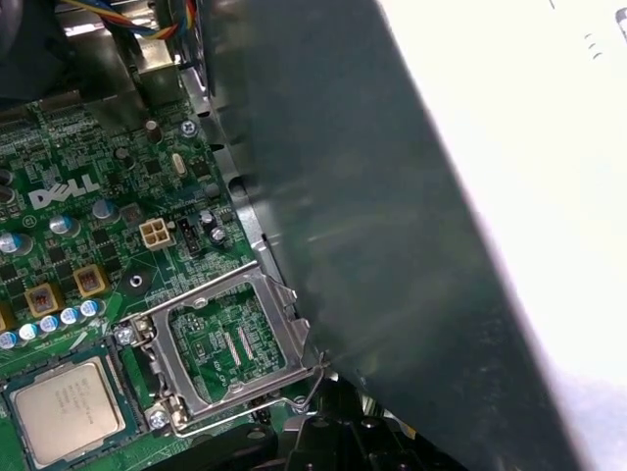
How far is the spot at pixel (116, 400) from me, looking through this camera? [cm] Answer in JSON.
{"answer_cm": 14.9}
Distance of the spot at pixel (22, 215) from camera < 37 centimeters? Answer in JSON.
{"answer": true}
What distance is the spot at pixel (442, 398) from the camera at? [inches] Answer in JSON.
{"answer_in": 2.5}
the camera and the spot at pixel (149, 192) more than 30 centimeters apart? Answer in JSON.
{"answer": false}
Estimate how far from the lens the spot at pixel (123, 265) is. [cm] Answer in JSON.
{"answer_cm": 16.2}
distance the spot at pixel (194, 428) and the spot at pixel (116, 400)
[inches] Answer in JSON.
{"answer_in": 1.3}
